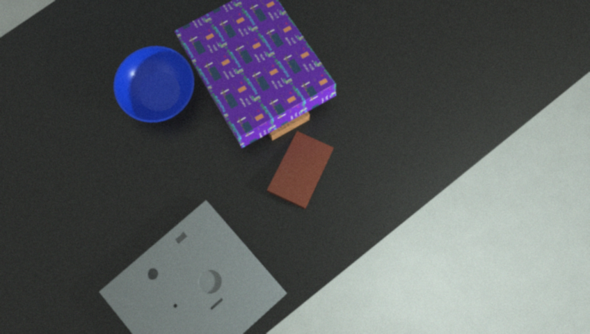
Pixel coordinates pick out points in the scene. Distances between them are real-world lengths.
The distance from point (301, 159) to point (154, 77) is 11 in.
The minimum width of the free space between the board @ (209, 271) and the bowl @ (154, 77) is 6 in.
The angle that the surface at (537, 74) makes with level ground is 0°.
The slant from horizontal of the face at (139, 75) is 41°.
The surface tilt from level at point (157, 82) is 0°.
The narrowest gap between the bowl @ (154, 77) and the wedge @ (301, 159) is 7 in.
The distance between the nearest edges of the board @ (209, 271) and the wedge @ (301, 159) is 3 in.
